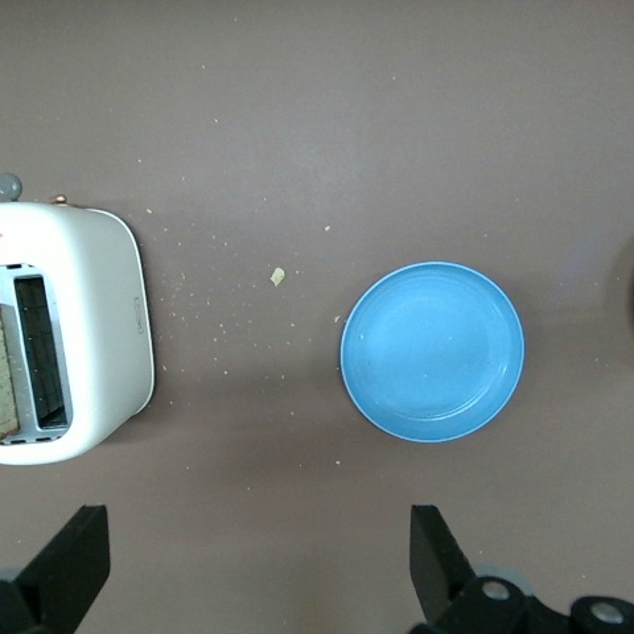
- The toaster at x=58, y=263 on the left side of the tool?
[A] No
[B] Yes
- [B]
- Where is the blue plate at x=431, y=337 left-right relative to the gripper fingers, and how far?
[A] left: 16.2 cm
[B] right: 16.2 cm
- [B]
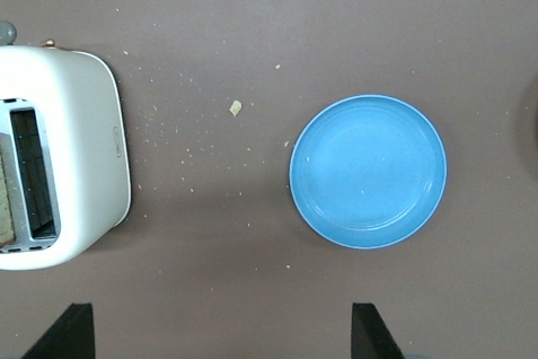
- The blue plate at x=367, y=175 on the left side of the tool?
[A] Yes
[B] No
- [B]
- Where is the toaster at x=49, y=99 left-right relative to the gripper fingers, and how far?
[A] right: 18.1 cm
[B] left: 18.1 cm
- [B]
